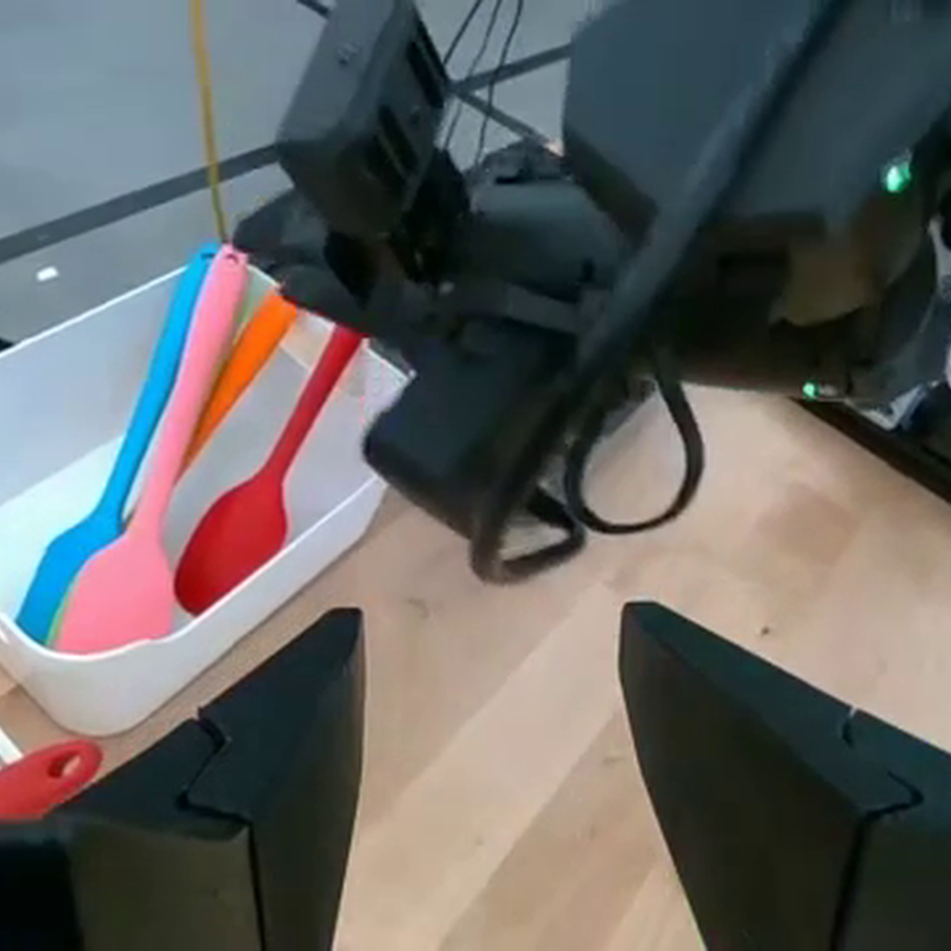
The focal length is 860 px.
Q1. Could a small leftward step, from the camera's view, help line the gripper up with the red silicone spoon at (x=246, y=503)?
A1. yes

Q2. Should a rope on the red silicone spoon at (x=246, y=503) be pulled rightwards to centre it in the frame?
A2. yes

